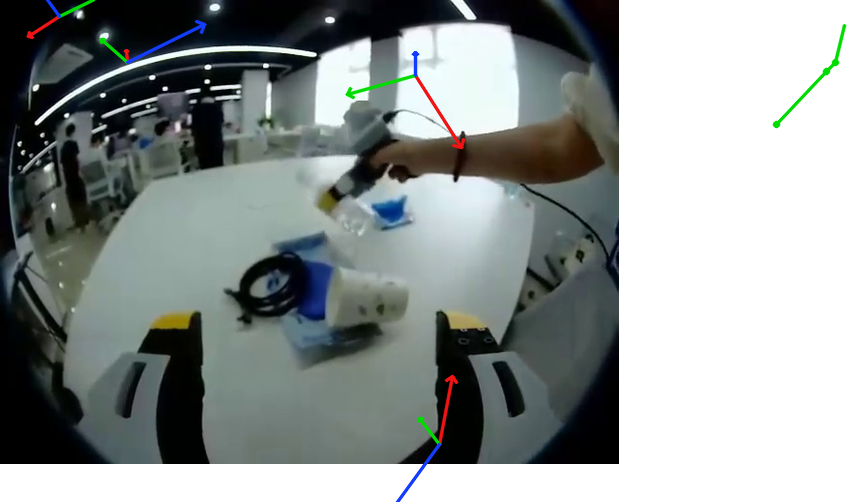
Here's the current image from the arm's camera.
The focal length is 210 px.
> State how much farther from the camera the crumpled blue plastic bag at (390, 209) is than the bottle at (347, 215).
Roughly 14 centimetres
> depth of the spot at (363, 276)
Roughly 21 centimetres
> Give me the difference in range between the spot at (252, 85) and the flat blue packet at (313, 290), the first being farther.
Roughly 428 centimetres
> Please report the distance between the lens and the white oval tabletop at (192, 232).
Roughly 40 centimetres
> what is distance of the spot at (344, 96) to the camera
Roughly 332 centimetres
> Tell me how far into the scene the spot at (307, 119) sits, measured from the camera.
Roughly 461 centimetres
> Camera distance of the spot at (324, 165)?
Roughly 100 centimetres
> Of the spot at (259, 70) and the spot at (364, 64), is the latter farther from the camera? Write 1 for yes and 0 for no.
0
